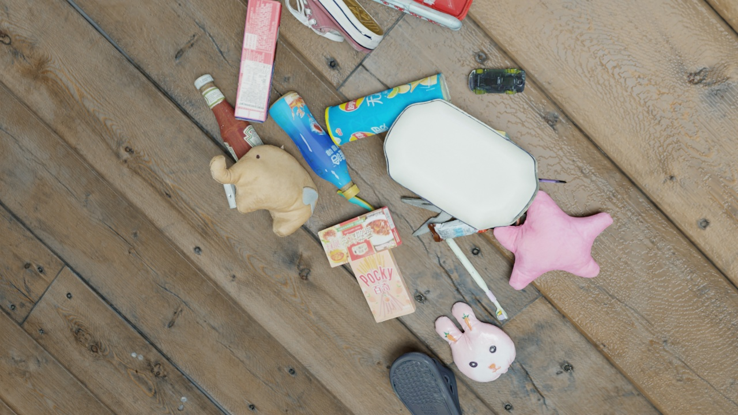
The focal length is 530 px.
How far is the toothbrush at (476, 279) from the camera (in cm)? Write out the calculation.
Edge pixels: (450, 238), (504, 319)
Actual size parallel to the image plane: about 18.3 cm
Size in the image = sqrt((504 - 450)^2 + (319 - 238)^2) = 97 px
Depth = focal length * actual size / size in the image = 530 * 18.3 / 97 = 100.0 cm
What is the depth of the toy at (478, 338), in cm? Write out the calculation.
Edge pixels: (439, 317), (506, 372)
Actual size parallel to the image plane: about 16.7 cm
Size in the image = sqrt((506 - 439)^2 + (372 - 317)^2) = 87 px
Depth = focal length * actual size / size in the image = 530 * 16.7 / 87 = 101.7 cm
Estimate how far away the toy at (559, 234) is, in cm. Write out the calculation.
Edge pixels: (494, 228), (606, 227)
Actual size parallel to the image plane: about 19.3 cm
Size in the image = sqrt((606 - 494)^2 + (228 - 227)^2) = 112 px
Depth = focal length * actual size / size in the image = 530 * 19.3 / 112 = 91.3 cm
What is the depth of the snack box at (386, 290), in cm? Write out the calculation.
Edge pixels: (370, 255), (397, 317)
Actual size parallel to the image plane: about 13.3 cm
Size in the image = sqrt((397 - 370)^2 + (317 - 255)^2) = 68 px
Depth = focal length * actual size / size in the image = 530 * 13.3 / 68 = 103.7 cm
